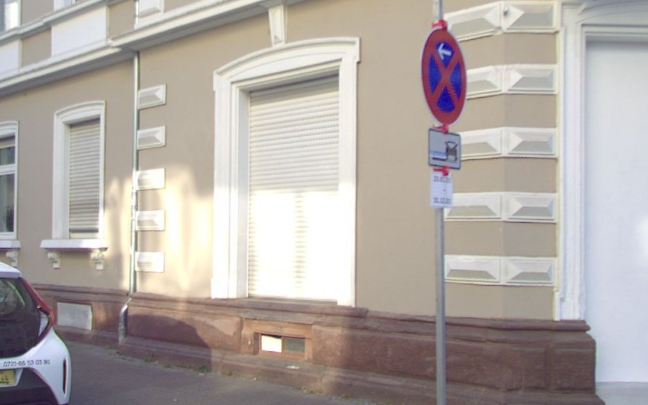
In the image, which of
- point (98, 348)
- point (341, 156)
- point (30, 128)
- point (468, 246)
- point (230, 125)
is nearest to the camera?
point (468, 246)

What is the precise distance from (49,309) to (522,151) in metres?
4.23

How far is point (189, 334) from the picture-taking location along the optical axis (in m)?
8.22

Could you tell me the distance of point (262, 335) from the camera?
7.85 metres

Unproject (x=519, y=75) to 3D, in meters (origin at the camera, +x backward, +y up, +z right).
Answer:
(-6.29, 1.03, 1.62)

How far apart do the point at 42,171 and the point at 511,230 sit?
7590 mm

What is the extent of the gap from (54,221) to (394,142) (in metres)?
6.08

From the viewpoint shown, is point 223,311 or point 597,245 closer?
point 597,245

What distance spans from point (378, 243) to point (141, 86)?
13.5 ft

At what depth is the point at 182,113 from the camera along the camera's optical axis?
28.4ft

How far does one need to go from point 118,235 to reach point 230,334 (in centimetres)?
275

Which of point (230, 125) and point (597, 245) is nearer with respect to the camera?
point (597, 245)

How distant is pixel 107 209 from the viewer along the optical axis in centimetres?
973

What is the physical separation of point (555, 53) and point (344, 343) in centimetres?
318

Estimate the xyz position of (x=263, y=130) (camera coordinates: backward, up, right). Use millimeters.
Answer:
(-8288, 823, -726)

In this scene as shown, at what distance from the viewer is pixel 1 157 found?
12.1m

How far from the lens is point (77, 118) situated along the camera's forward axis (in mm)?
10389

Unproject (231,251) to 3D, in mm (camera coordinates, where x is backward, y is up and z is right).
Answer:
(-8099, -555, -1091)

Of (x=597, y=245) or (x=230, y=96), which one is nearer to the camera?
(x=597, y=245)

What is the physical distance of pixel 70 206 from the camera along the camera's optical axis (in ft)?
34.6

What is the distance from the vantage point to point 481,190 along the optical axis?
6.40 metres

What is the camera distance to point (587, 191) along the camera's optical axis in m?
6.43

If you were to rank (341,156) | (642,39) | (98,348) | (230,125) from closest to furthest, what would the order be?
1. (642,39)
2. (341,156)
3. (230,125)
4. (98,348)
